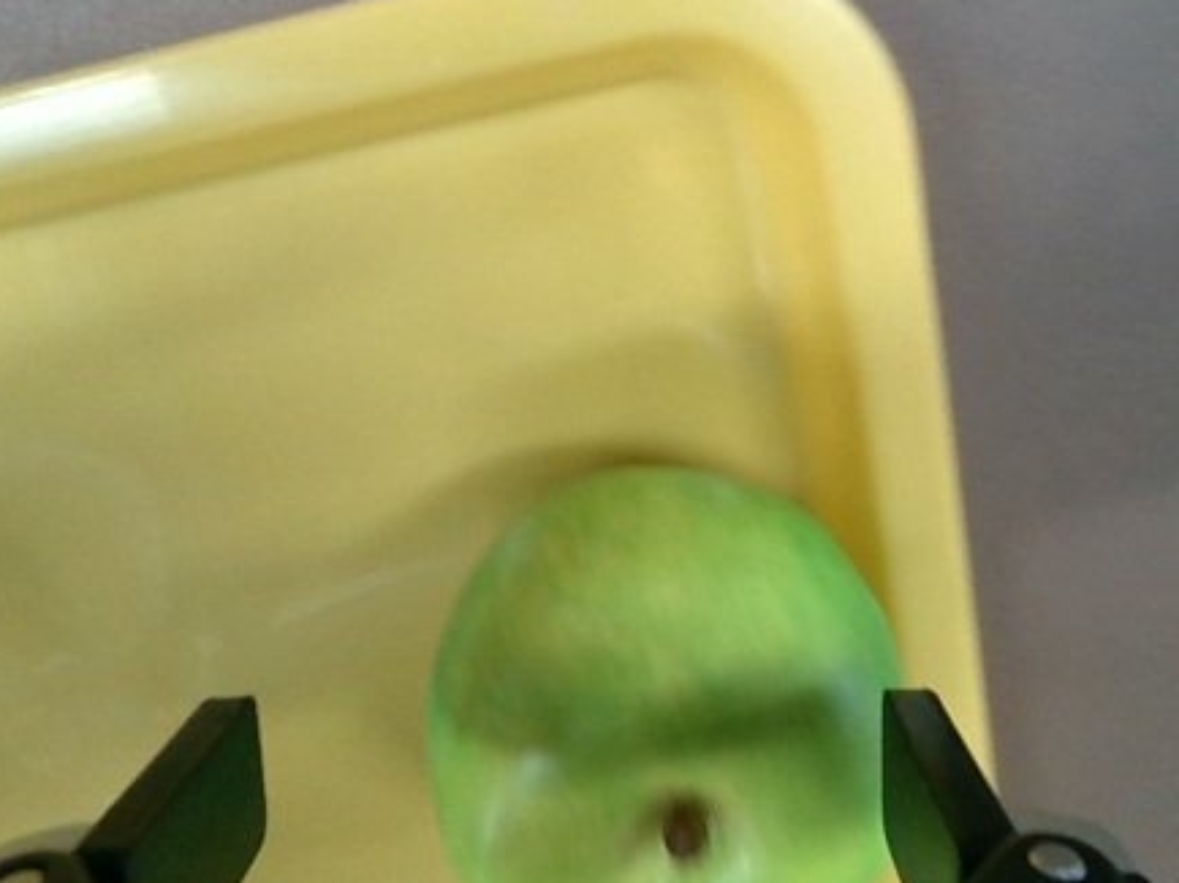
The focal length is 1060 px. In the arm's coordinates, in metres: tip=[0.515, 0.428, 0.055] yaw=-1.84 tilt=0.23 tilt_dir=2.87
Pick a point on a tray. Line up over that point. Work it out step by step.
Tray: pixel (180, 354)
Spot straight below the gripper: (572, 713)
Error right in the picture ≈ -0.073 m
Error up in the picture ≈ 0.042 m
Picture right, in the arm's axes = (cos(yaw), sin(yaw)) = (cos(-1.84), sin(-1.84)) = (-0.266, -0.964)
Picture up, in the arm's axes = (-sin(yaw), cos(yaw)) = (0.964, -0.266)
Move = error right × picture right + error up × picture up = -0.073 × (-0.266, -0.964) + 0.042 × (0.964, -0.266) = (0.060, 0.059) m
Goal = tip + move = (0.515, 0.428) + (0.060, 0.059) = (0.575, 0.487) m
Length of the move = √(0.060² + 0.059²) = 0.084 m
Lined up before the move (within 0.02 m)? 0.084 ≥ 0.02, so no
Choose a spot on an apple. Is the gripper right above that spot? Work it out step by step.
Apple: pixel (664, 672)
Spot straight below the gripper: (572, 713)
Error right in the picture ≈ 0.014 m
Error up in the picture ≈ 0.013 m
Picture right, in the arm's axes = (cos(yaw), sin(yaw)) = (cos(-1.84), sin(-1.84)) = (-0.266, -0.964)
Picture up, in the arm's axes = (-sin(yaw), cos(yaw)) = (0.964, -0.266)
Move = error right × picture right + error up × picture up = 0.014 × (-0.266, -0.964) + 0.013 × (0.964, -0.266) = (0.009, -0.017) m
Goal = tip + move = (0.515, 0.428) + (0.009, -0.017) = (0.524, 0.411) m
Length of the move = √(0.009² + (-0.017)²) = 0.019 m
Lined up (within 0.02 m)? 0.019 < 0.02, so yes
